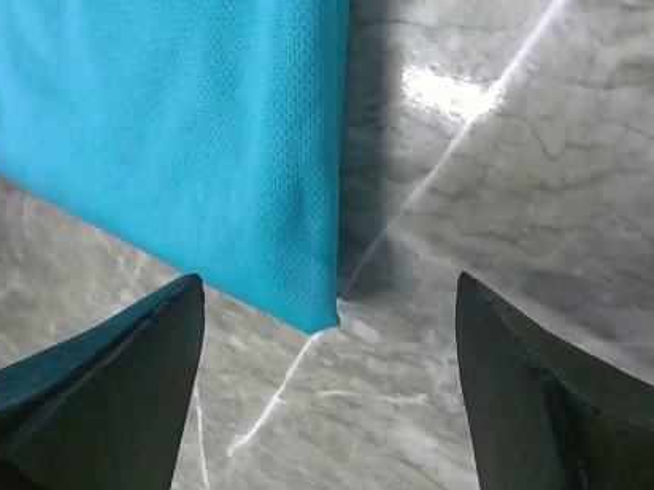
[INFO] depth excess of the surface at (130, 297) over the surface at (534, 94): 0.140 m
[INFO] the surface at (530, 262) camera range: 0.150 m
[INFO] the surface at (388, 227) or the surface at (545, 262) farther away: the surface at (388, 227)
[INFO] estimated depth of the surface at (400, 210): 0.167 m
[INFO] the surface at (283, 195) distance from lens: 0.160 m
